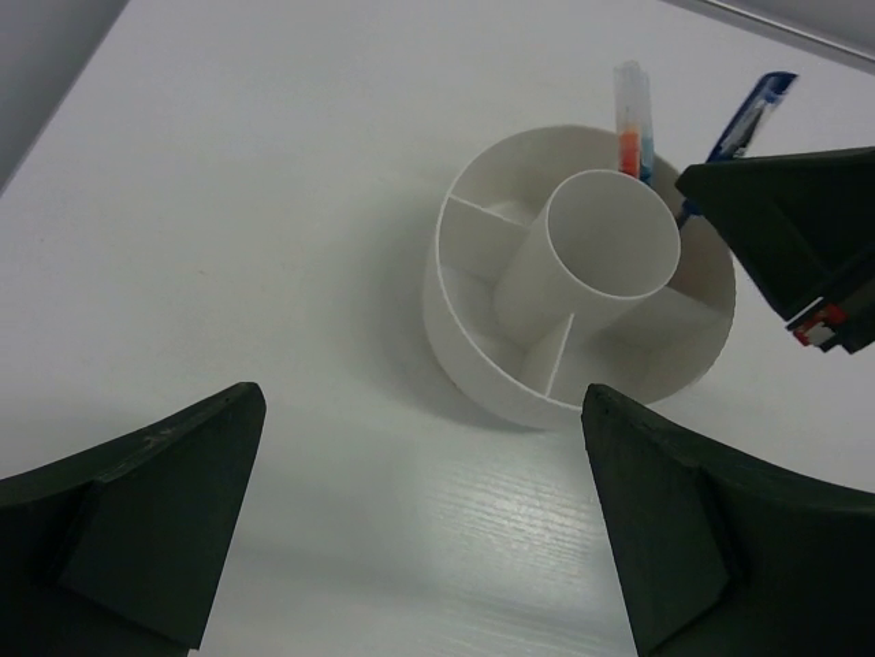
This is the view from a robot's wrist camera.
The side of the gripper that the blue pen at (773, 85) is on is the right.
Only counting the approach direction, the blue pen at (773, 85) is forward of the fingertip plane by 13cm.
